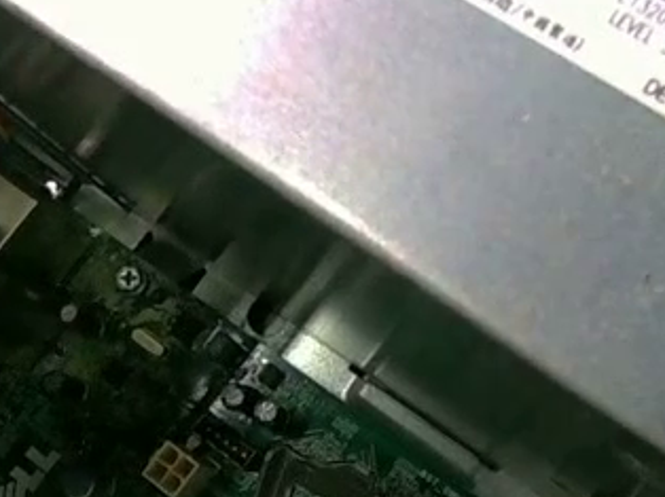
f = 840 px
depth from camera for point [100, 288]
[centimetres]
=> Approximately 22cm
How much larger is the depth of point [327, 428] than that of point [430, 161] in centimetres?
=> Approximately 14cm
How far into the scene is point [75, 301], counting from the camera in centimetres?
=> Approximately 22cm
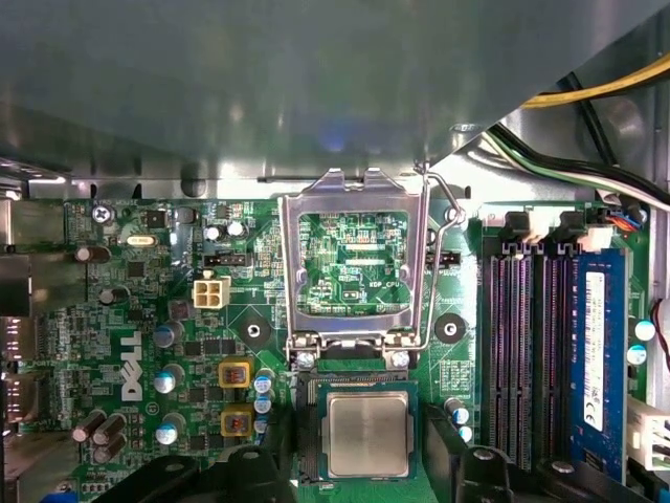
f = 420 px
depth from camera for point [495, 198]
[centimetres]
=> Approximately 16cm
How far into the scene is point [128, 457], counting from the camera in centimetres?
=> Approximately 16cm
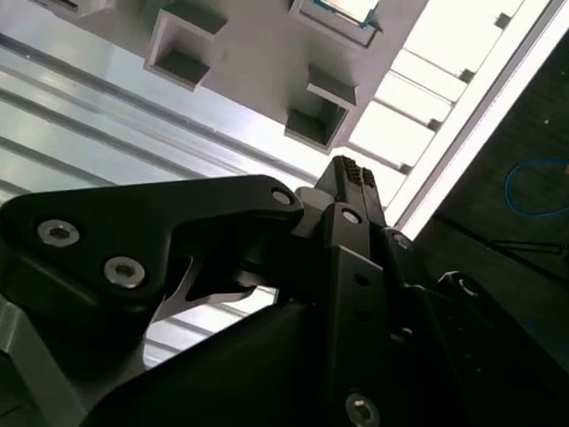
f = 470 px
depth from camera for point [459, 124]
[centimetres]
=> Approximately 33cm
How far into the scene is point [373, 360], counting from the camera in centimetres?
=> Approximately 8cm
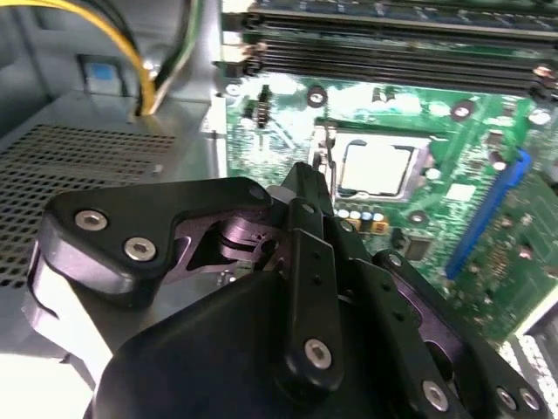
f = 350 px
depth from camera for point [482, 401]
[centimetres]
=> Approximately 8cm
How far into the scene is point [359, 51], counting from the camera in centimetres?
=> Approximately 16cm
